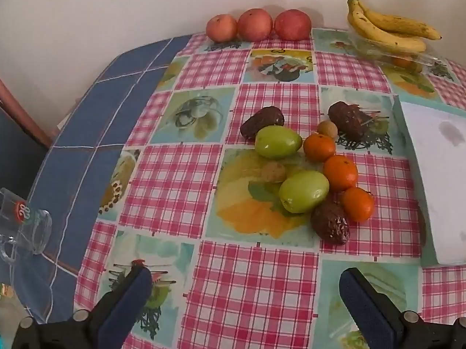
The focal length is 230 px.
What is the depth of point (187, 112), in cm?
32.7
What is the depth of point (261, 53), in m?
0.363
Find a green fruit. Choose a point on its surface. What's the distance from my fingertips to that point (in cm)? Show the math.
Where the fingertips would meet: pixel (243, 259), depth ≈ 13.1 cm
Green fruit: pixel (306, 189), depth ≈ 20.8 cm
Ahead = object depth − fingertip depth = 20.8 − 13.1 = 7.7 cm
Right of the fingertips ≈ 5.9 cm
Down from the fingertips ≈ -4.6 cm
Straight-line distance = √(ahead² + right² + down²) = √(7.7² + 5.9² + (-4.6)²) = 10.7 cm
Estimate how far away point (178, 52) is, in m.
0.434
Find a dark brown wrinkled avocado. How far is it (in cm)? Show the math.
Position in the image: (269, 116)
Edge pixels: (240, 132), (281, 112)
Size in pixels = √((281 − 240)² + (132 − 112)²) = 46 px
Actual size ≈ 5.6 cm
Depth = focal length × actual size ÷ size in pixels = 230 × 5.6 ÷ 46 = 28.0 cm
